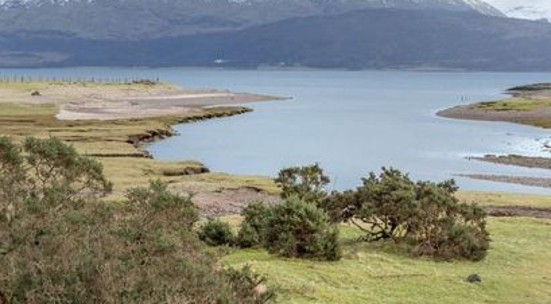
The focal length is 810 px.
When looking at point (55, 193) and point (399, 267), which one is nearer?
point (55, 193)

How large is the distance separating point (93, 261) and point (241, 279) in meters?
3.89

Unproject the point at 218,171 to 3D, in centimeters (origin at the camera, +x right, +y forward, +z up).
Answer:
(-360, 5117, -123)

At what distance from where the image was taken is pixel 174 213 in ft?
54.3

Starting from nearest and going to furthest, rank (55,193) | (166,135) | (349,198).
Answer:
1. (55,193)
2. (349,198)
3. (166,135)

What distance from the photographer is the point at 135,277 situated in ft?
29.0

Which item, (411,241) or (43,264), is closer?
(43,264)

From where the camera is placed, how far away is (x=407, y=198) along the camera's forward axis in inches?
919

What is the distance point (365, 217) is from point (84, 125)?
179 feet

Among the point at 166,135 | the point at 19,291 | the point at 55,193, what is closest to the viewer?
the point at 19,291

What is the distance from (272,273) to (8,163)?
6571mm

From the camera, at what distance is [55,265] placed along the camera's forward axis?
29.0 feet

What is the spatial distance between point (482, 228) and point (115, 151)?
118 feet

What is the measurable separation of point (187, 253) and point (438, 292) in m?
9.43

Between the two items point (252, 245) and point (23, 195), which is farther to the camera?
point (252, 245)

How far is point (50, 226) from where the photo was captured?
994 cm

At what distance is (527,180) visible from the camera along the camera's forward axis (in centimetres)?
5112

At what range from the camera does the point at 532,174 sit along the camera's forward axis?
54.7 meters

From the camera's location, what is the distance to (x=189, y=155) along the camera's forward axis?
60.6 m

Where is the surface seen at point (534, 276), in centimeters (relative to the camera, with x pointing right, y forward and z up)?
(631, 2119, -304)

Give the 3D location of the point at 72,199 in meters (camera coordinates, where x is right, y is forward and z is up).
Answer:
(-3.57, 13.97, -0.85)

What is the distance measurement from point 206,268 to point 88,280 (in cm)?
181
